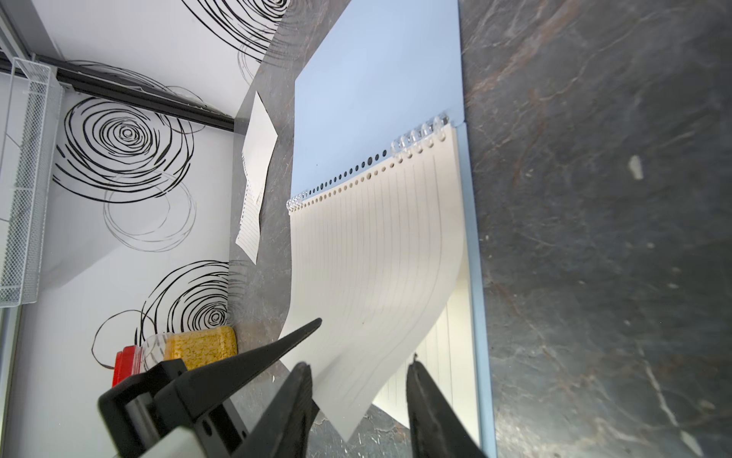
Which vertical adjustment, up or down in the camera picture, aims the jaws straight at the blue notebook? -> up
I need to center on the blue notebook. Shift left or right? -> right
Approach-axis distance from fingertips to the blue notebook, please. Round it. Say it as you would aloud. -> nineteen centimetres
